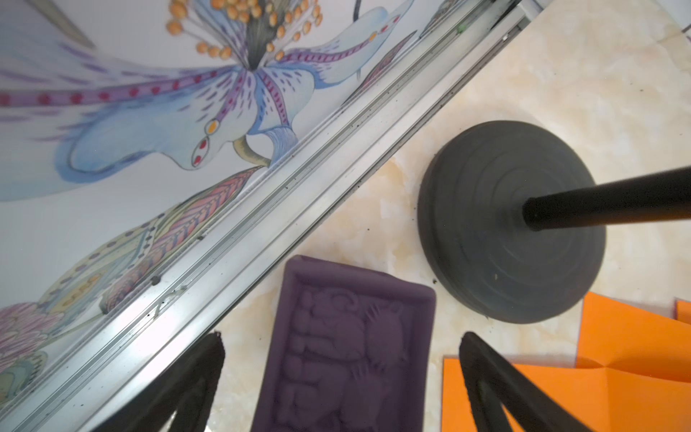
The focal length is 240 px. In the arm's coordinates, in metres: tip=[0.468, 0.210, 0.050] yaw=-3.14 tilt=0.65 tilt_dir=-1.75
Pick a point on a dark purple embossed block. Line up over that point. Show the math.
Dark purple embossed block: pixel (348, 355)
Spot straight below the gripper: (342, 347)
Offset right in the image ~ -0.001 m
Offset up in the image ~ 0.004 m
Image right, in the arm's axes = (cos(yaw), sin(yaw)) = (cos(-3.14), sin(-3.14)) = (-1.000, -0.002)
Image up, in the arm's axes = (-sin(yaw), cos(yaw)) = (0.002, -1.000)
Move = offset right * image right + offset up * image up = -0.001 * (-1.000, -0.002) + 0.004 * (0.002, -1.000) = (0.001, -0.004) m
Target = tip + move = (0.468, 0.210) + (0.001, -0.004) = (0.469, 0.206) m
Distance to move = sqrt(0.001**2 + (-0.004)**2) = 0.004 m
Already lined up (within 0.02 m)? 0.004 < 0.02, so yes
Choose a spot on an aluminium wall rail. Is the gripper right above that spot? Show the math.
Aluminium wall rail: pixel (261, 242)
Spot straight below the gripper: (342, 347)
Offset right in the image ~ -0.049 m
Offset up in the image ~ 0.042 m
Image right, in the arm's axes = (cos(yaw), sin(yaw)) = (cos(-3.14), sin(-3.14)) = (-1.000, -0.002)
Image up, in the arm's axes = (-sin(yaw), cos(yaw)) = (0.002, -1.000)
Move = offset right * image right + offset up * image up = -0.049 * (-1.000, -0.002) + 0.042 * (0.002, -1.000) = (0.049, -0.042) m
Target = tip + move = (0.468, 0.210) + (0.049, -0.042) = (0.517, 0.168) m
Distance to move = sqrt(0.049**2 + (-0.042)**2) = 0.065 m
Lined up (within 0.02 m)? 0.065 >= 0.02, so no
